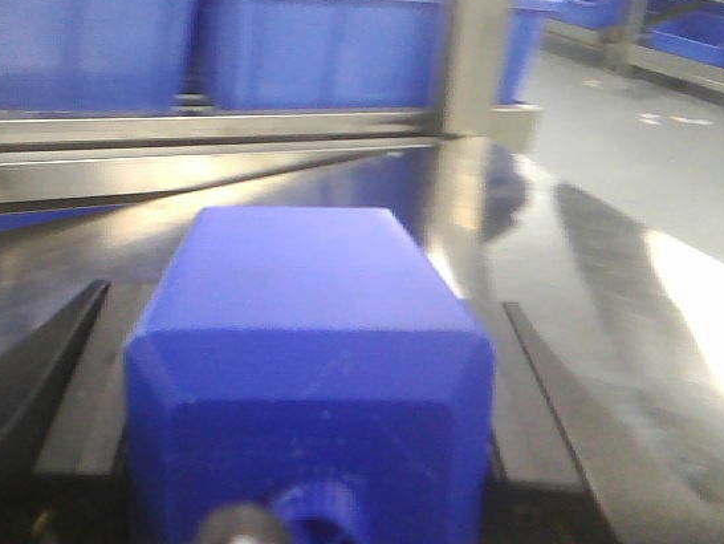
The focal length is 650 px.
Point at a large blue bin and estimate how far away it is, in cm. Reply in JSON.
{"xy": [310, 370], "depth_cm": 7.4}
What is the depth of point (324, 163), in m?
0.760
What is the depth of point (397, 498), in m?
0.075
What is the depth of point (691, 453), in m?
0.386
